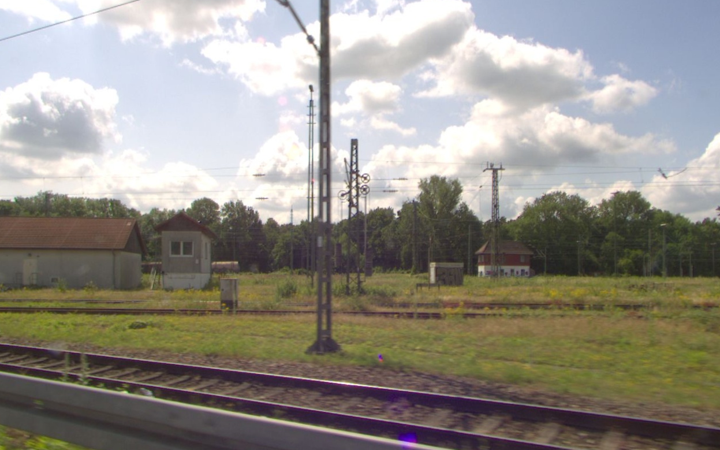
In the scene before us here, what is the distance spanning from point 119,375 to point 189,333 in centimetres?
416

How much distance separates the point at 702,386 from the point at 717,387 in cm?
23

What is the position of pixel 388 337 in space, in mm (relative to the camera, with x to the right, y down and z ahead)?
(639, 2454, 12741)

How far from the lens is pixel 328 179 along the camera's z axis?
11.2 meters

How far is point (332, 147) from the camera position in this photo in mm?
11183

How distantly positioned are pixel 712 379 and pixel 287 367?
22.0ft

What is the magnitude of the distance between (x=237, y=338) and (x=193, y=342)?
1.02 metres

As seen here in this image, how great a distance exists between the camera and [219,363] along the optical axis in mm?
9967

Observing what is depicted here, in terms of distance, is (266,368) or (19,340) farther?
(19,340)

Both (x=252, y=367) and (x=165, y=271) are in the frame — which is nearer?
(x=252, y=367)

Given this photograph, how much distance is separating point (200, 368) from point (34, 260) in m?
47.6

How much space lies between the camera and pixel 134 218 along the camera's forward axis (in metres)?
55.0

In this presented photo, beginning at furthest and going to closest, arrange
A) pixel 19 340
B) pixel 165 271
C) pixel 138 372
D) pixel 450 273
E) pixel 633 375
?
pixel 450 273 > pixel 165 271 > pixel 19 340 > pixel 138 372 > pixel 633 375

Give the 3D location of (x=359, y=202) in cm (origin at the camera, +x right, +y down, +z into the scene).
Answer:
(-4, -126, 3348)

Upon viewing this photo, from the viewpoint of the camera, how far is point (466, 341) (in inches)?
490

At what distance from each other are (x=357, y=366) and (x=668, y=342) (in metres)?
6.87

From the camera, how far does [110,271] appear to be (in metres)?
49.9

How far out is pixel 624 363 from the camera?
9998mm

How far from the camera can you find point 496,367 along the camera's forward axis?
8821mm

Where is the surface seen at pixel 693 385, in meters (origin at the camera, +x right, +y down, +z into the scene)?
(4.89, 2.26, 8.37)

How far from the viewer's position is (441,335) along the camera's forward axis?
43.7 feet

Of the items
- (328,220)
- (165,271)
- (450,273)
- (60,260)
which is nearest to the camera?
(328,220)

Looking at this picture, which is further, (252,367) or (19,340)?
(19,340)
